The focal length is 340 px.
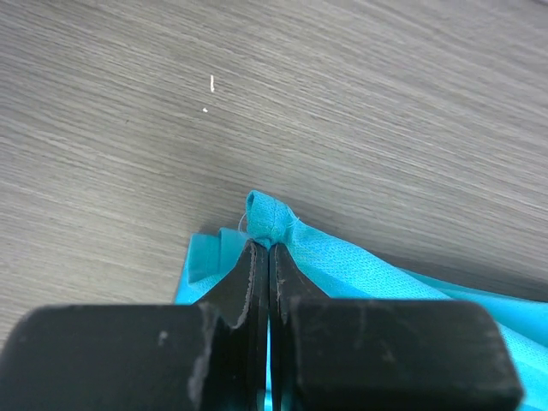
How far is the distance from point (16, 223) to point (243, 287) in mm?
194

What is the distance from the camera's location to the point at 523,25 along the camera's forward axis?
0.808ft

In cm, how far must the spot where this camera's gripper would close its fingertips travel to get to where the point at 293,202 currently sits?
8.8

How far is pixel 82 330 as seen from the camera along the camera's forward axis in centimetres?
3.2

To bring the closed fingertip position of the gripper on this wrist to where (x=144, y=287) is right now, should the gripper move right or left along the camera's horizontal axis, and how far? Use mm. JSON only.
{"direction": "left", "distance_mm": 84}

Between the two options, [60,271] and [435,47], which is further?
[435,47]

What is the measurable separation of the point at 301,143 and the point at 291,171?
0.021m

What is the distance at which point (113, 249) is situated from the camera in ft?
0.717

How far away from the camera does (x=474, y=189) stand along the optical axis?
0.831 feet

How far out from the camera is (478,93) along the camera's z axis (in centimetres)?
24.6

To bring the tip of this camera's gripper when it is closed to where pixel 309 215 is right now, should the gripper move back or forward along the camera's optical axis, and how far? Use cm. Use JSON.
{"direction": "forward", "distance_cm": 8.7}

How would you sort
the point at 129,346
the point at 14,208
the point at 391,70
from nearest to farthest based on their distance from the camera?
the point at 129,346, the point at 14,208, the point at 391,70

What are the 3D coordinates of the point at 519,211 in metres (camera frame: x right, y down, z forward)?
(0.192, 0.003, 0.261)

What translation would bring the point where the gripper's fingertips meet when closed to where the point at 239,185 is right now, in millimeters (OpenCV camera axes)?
(-21, -33, 77)

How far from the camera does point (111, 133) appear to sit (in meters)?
0.211

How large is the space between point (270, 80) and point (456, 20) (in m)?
0.143

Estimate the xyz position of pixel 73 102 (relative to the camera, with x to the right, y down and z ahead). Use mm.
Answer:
(-125, -65, 206)

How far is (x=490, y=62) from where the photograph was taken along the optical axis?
245mm

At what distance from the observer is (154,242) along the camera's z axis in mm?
222

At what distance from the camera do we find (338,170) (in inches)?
9.30

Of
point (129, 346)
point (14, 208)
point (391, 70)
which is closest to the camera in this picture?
point (129, 346)

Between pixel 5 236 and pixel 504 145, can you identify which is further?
pixel 504 145

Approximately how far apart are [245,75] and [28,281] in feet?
0.631

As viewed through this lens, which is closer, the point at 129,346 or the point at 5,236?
the point at 129,346

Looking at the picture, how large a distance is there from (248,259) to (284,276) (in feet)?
0.065

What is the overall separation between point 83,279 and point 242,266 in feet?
0.532

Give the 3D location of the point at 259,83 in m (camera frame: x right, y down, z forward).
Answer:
(-0.010, -0.082, 0.222)
